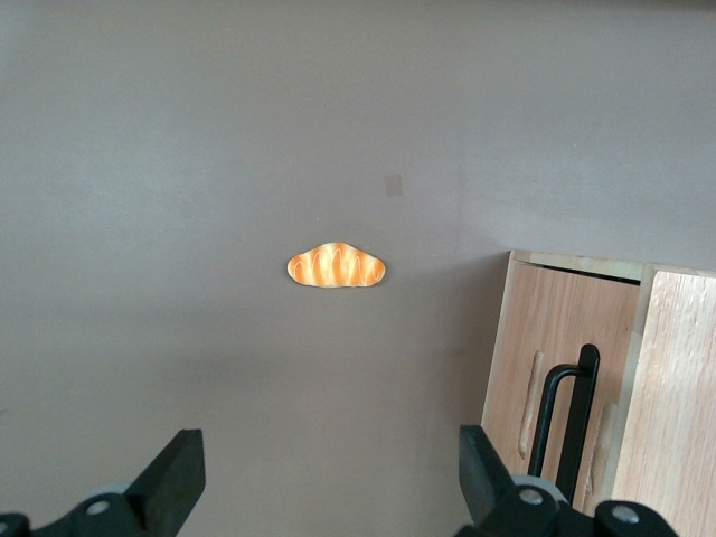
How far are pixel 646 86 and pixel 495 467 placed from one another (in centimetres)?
67.3

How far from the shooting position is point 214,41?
0.602m

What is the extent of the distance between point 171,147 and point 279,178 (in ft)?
0.525

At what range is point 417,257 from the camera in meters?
0.624

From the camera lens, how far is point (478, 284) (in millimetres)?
626

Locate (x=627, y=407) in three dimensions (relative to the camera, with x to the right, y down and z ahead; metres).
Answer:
(0.187, 0.093, 0.303)

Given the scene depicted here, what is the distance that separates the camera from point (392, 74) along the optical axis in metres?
0.602

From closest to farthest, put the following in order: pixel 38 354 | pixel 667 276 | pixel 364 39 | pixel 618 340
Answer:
pixel 667 276 → pixel 618 340 → pixel 364 39 → pixel 38 354

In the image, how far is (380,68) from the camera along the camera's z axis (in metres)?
0.602

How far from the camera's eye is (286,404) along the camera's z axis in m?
0.646

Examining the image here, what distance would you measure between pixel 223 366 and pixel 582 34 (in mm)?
692

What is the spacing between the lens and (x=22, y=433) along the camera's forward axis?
0.661 m

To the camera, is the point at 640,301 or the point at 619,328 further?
the point at 619,328

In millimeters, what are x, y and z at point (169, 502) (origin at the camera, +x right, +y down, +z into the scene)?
(-53, 63, 118)

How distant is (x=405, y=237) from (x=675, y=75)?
43.0 cm

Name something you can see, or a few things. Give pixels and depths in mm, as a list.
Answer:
- bread roll [336,266]: 594 mm
- drawer handle [566,420]: 403 mm

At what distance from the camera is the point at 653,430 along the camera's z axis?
0.986ft

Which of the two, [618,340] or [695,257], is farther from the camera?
[695,257]
